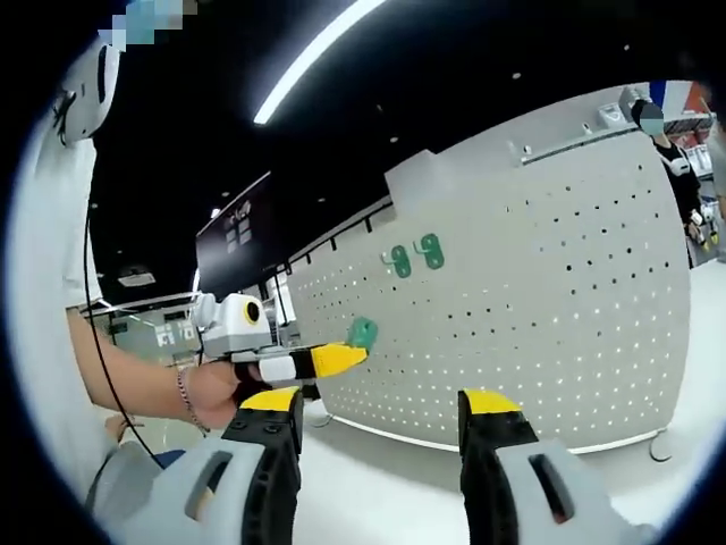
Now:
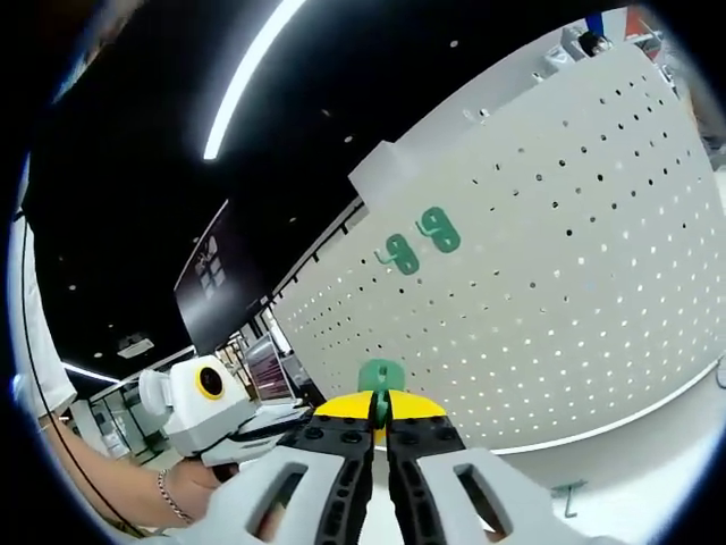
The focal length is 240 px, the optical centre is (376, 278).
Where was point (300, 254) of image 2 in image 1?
[320, 233]
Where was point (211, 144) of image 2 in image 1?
[264, 110]
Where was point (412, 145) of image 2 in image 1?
[452, 161]
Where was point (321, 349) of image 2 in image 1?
[320, 320]
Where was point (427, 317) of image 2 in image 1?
[408, 313]
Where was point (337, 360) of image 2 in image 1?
[330, 332]
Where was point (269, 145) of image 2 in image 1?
[317, 125]
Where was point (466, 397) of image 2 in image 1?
[421, 387]
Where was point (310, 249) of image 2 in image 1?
[330, 231]
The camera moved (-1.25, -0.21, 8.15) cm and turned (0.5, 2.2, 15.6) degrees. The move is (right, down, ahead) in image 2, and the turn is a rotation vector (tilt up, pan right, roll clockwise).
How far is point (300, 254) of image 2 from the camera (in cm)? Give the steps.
Match in image 1: (320, 233)
Lens distortion: small
Without the rotation = (320, 233) rotated by (-0.5, -2.2, -15.6) degrees = (300, 253)
Parallax in y = 253 − 254 = -1 px, too small to triangulate
Depth ≈ 425.8 cm
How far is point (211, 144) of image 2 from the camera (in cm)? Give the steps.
Match in image 1: (264, 110)
Lens distortion: too large to triangulate
Depth ≈ 129.0 cm
